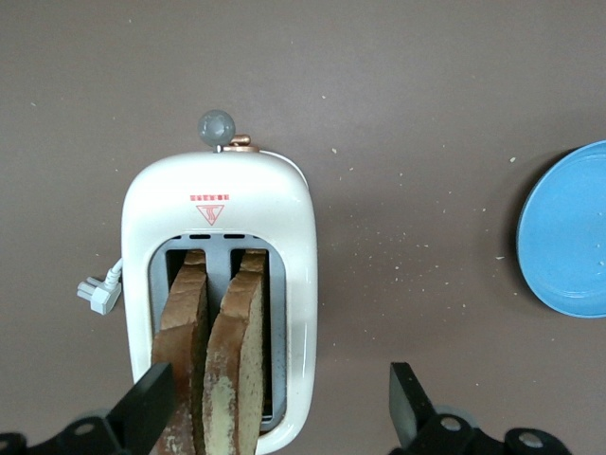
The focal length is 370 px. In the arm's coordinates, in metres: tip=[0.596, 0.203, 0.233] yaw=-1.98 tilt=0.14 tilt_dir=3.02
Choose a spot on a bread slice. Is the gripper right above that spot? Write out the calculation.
Bread slice: pixel (232, 395)
Spot straight below the gripper: (285, 299)
Offset right in the image ≈ -0.025 m
Offset up in the image ≈ -0.020 m
Image right, in the arm's axes = (cos(yaw), sin(yaw)) = (cos(-1.98), sin(-1.98)) = (-0.398, -0.917)
Image up, in the arm's axes = (-sin(yaw), cos(yaw)) = (0.917, -0.398)
Move = offset right × image right + offset up × image up = -0.025 × (-0.398, -0.917) + (-0.020) × (0.917, -0.398) = (-0.008, 0.031) m
Goal = tip + move = (0.596, 0.203) + (-0.008, 0.031) = (0.588, 0.234) m
Distance to move = √((-0.008)² + 0.031²) = 0.032 m
Lined up (within 0.02 m)? 0.032 ≥ 0.02, so no
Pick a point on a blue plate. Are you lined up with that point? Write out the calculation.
Blue plate: pixel (562, 222)
Spot straight below the gripper: (285, 299)
Offset right in the image ≈ 0.308 m
Offset up in the image ≈ 0.013 m
Image right, in the arm's axes = (cos(yaw), sin(yaw)) = (cos(-1.98), sin(-1.98)) = (-0.398, -0.917)
Image up, in the arm's axes = (-sin(yaw), cos(yaw)) = (0.917, -0.398)
Move = offset right × image right + offset up × image up = 0.308 × (-0.398, -0.917) + 0.013 × (0.917, -0.398) = (-0.111, -0.288) m
Goal = tip + move = (0.596, 0.203) + (-0.111, -0.288) = (0.485, -0.085) m
Distance to move = √((-0.111)² + (-0.288)²) = 0.309 m
Lined up (within 0.02 m)? 0.309 ≥ 0.02, so no
